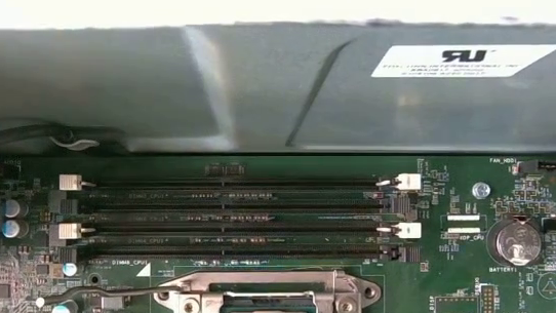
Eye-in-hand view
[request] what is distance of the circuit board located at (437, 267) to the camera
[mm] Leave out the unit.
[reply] 186
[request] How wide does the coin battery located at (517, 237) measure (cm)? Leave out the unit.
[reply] 2.3
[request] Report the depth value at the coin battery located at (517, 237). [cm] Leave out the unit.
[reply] 18.0
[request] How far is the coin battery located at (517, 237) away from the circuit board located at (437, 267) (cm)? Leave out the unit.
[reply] 3.7
